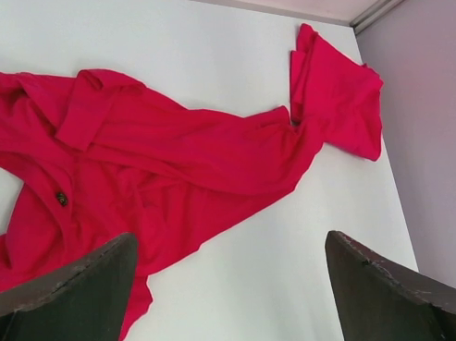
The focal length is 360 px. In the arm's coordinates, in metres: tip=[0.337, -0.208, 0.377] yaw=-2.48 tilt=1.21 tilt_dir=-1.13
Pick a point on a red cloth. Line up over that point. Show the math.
Red cloth: at (113, 159)
Spot straight below the gripper: (89, 277)
Gap right in the picture ≈ 0.014 m
Gap up in the picture ≈ 0.156 m
Picture right, in the arm's axes = (cos(yaw), sin(yaw)) = (cos(-2.48), sin(-2.48)) = (-0.789, -0.614)
Picture up, in the arm's axes = (-sin(yaw), cos(yaw)) = (0.614, -0.789)
Move = gap right * picture right + gap up * picture up = 0.014 * (-0.789, -0.614) + 0.156 * (0.614, -0.789) = (0.085, -0.132) m
Target = tip + move = (0.337, -0.208) + (0.085, -0.132) = (0.422, -0.340) m
Distance to move = sqrt(0.085^2 + (-0.132)^2) = 0.157 m
Lined up already (within 0.02 m)? 0.157 >= 0.02, so no
